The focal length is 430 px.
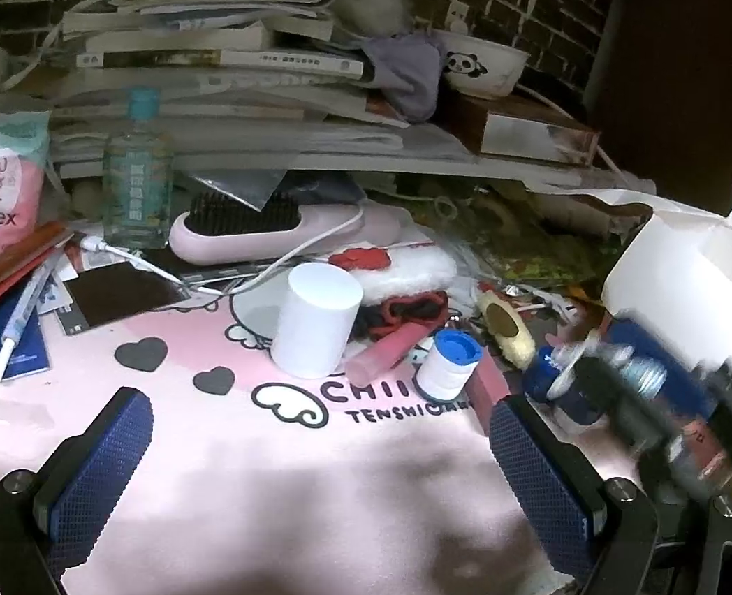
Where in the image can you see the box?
(720,281)

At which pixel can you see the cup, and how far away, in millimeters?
(316, 319), 209 millimeters

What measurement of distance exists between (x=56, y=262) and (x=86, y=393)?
0.369 feet

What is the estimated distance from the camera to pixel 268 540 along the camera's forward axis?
15.2cm

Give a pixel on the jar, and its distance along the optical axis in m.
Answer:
[446,364], 0.229 m

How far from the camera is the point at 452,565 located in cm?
16.4

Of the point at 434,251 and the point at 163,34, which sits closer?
the point at 434,251

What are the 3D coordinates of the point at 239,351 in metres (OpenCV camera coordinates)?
(-0.071, 0.031, 0.233)

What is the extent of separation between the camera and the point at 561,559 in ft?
0.239

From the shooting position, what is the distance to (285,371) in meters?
0.232

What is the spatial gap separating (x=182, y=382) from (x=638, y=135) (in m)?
0.838

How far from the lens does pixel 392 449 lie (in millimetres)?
210

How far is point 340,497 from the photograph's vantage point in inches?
7.05

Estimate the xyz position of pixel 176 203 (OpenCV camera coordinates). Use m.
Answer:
(-0.133, -0.066, 0.277)

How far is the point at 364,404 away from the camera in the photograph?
0.754 feet

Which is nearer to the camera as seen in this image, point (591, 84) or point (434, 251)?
point (434, 251)

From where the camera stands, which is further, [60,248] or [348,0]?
[348,0]

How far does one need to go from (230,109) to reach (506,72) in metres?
0.279

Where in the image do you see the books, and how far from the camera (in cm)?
(217,77), 28.8 cm

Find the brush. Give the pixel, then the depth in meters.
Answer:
(274, 223), 0.297 meters

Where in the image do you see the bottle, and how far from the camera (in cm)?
[137, 176], 25.4 cm

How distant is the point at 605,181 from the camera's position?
44.4 cm

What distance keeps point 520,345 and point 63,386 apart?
27.5 cm
